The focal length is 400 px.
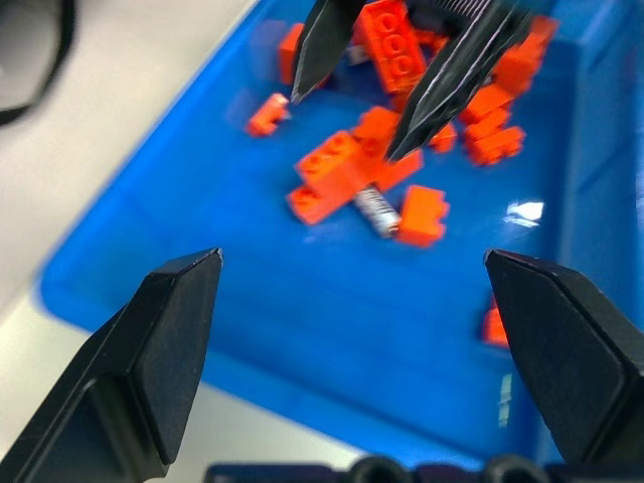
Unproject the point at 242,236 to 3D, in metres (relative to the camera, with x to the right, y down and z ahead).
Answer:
(-0.045, -0.004, 0.224)

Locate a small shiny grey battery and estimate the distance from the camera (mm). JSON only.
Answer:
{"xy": [376, 211], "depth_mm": 218}

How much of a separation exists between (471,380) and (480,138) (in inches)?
5.55

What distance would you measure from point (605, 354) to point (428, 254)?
0.156 m

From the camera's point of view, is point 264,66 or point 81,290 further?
point 264,66

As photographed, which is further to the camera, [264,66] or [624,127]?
[264,66]

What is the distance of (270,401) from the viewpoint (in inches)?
5.25

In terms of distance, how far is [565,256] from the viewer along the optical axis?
0.673 ft

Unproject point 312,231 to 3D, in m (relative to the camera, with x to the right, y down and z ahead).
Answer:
(-0.006, -0.007, 0.225)

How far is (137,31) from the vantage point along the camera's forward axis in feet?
1.057

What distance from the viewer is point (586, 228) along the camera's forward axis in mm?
199

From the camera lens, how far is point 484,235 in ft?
0.723

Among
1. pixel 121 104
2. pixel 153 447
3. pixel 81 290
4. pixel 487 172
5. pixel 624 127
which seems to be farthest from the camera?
pixel 121 104

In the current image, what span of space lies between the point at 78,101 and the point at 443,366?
297 millimetres

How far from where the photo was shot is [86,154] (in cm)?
25.7

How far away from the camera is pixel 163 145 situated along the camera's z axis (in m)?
0.192

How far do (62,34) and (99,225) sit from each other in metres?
0.241

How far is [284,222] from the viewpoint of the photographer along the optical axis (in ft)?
0.749
